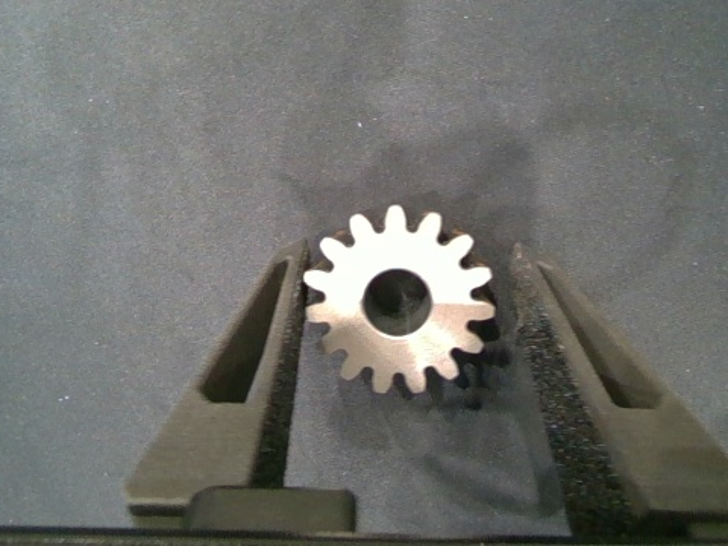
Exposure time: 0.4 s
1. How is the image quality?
Slightly soft and grainy.
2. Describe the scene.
A shiny metal gear with a round central hole is seen from above over a dark blue-grey surface. Two dark gripper fingers with triangular cutouts reach in from the bottom, one on each side of it.
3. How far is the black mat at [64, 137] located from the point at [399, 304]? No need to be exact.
100mm
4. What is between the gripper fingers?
A metal gear is between the two gripper fingers.
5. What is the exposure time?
The exposure time is 0.4 s.
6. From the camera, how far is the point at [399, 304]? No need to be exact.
126mm
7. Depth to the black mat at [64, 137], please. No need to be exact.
132mm
